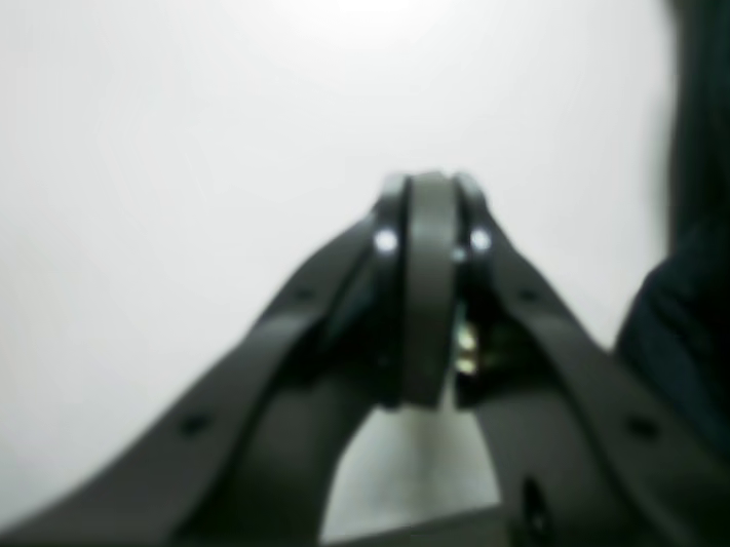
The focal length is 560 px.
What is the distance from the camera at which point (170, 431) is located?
0.212 ft

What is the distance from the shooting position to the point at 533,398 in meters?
0.077

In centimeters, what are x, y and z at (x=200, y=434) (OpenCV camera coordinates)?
(-1.8, 1.7, 6.3)

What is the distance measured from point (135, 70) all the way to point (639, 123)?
0.468 feet

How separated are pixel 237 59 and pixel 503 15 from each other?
0.075m

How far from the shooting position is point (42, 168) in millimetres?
164

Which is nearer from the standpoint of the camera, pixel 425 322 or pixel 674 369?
pixel 425 322

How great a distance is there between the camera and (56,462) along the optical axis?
6.93 inches

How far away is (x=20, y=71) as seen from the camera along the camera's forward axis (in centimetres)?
16.1

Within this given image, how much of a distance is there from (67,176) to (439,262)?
12.0 cm

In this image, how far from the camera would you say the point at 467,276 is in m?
0.098

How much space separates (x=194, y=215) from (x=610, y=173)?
0.392 feet

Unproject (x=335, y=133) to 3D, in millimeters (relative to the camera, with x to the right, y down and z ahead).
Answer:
(-8, -39, 158)

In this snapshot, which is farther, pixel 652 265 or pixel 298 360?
pixel 652 265

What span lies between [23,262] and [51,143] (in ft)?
0.114

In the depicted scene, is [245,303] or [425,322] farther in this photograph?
[245,303]

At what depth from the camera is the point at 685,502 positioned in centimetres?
5.1

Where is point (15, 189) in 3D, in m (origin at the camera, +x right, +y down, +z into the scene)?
(-0.097, -0.024, 0.166)

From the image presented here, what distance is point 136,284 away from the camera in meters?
0.167

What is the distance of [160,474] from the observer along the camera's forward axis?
0.058 metres

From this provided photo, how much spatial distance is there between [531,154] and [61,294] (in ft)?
0.460
